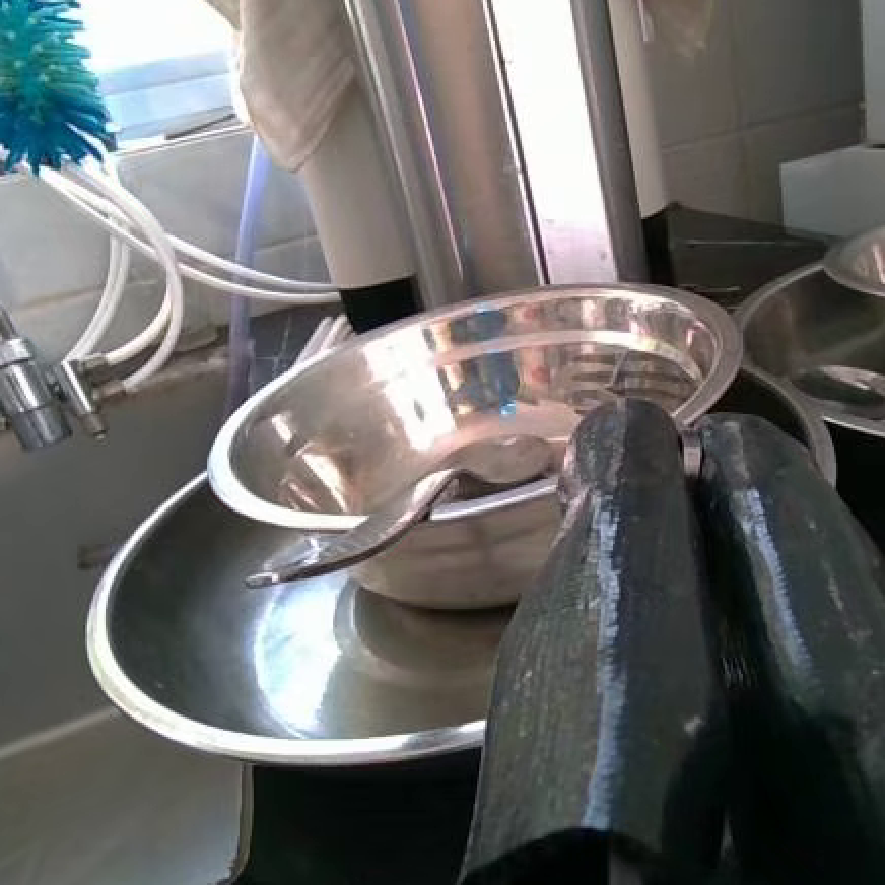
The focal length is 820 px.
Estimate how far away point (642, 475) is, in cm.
7.6
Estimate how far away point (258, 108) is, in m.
0.404
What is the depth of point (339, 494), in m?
0.232
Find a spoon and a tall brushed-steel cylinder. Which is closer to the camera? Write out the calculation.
Spoon: pixel (859, 392), depth ≈ 27.2 cm
Tall brushed-steel cylinder: pixel (480, 23), depth ≈ 32.0 cm
Depths: 27.2 < 32.0
Answer: spoon
